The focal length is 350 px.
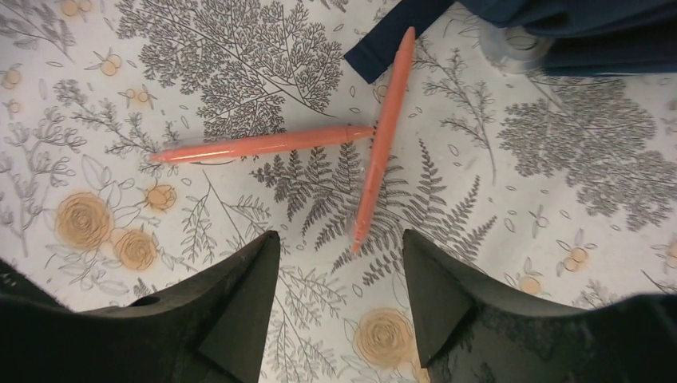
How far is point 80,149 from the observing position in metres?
0.23

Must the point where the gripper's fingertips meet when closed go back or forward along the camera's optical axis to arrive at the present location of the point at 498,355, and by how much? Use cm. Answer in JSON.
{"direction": "back", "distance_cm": 9.1}

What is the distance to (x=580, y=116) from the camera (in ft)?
0.71

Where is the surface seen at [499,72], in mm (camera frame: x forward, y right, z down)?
(218, 100, -78)

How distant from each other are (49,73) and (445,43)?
263 millimetres

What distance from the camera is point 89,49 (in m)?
0.23

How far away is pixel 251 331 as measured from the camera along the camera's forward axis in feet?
0.34

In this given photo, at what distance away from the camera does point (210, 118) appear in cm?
22.5

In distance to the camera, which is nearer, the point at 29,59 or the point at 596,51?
the point at 596,51

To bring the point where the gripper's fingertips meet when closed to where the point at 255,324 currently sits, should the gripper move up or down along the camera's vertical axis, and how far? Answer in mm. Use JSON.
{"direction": "down", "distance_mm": 23}

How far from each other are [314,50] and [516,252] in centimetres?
18.3

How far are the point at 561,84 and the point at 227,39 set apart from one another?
216mm

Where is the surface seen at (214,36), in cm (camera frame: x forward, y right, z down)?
(22.4, -8.3, -10.4)

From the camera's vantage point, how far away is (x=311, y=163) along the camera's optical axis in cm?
22.3

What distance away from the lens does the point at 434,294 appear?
0.10 m

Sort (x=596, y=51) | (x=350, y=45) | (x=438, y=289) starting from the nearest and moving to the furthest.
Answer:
1. (x=438, y=289)
2. (x=596, y=51)
3. (x=350, y=45)

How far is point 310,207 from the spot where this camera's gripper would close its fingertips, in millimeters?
78

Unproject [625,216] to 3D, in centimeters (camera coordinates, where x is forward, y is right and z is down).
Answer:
(21.6, 18.0, 1.3)

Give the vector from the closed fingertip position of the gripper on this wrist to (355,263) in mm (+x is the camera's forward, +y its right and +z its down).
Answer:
(74, 10, 26)

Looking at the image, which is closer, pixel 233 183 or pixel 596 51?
pixel 596 51

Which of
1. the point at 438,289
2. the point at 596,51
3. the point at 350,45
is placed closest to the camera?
the point at 438,289

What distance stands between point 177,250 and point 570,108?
0.27m

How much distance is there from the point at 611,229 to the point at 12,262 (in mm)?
397

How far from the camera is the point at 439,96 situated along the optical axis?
219mm

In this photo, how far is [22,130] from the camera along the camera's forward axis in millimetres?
231

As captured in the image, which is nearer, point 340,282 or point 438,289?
point 438,289

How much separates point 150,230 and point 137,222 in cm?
1.0
